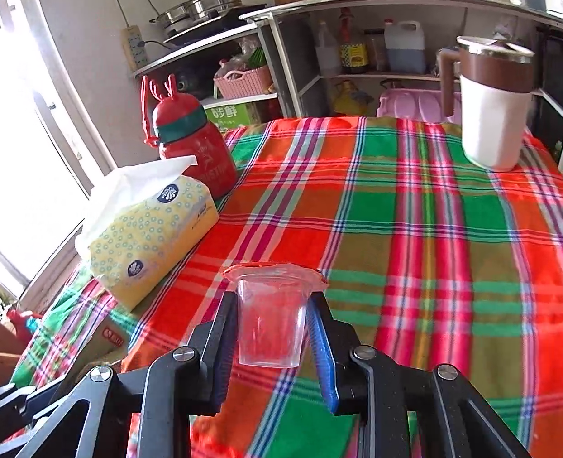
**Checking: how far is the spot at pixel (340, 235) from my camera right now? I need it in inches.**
9.1 in

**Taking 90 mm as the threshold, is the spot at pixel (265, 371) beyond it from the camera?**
yes

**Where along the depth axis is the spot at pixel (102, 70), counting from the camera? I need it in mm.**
879 mm

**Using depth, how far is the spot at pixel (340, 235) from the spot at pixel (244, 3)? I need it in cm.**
133.5 cm

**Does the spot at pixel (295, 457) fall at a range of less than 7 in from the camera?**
yes

